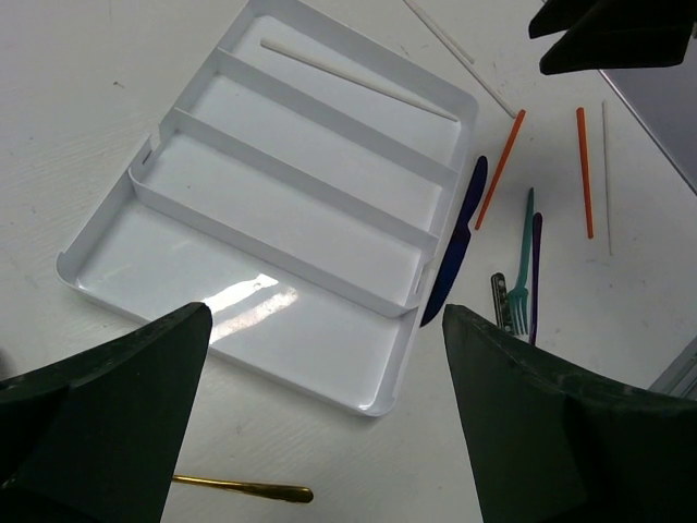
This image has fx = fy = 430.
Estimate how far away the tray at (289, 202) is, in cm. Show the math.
Actual span ~ 27.0 cm
Edge pixels: (159, 136), (437, 254)
Span in pixels = sqrt((437 - 159)**2 + (254 - 136)**2) = 302 px
Distance = focal length * actual span / span in pixels = 430 * 27.0 / 302 = 38.4 cm
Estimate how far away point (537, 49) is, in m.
0.577
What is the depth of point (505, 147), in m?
0.502
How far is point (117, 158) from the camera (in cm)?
37.2
